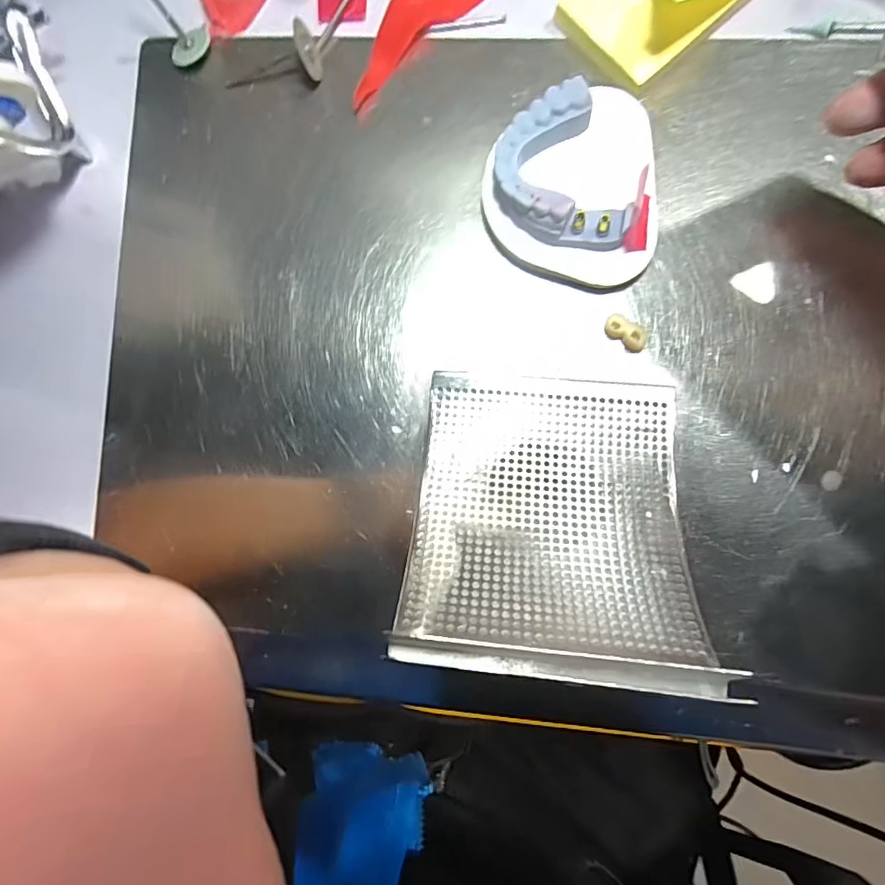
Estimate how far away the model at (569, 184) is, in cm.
19.5
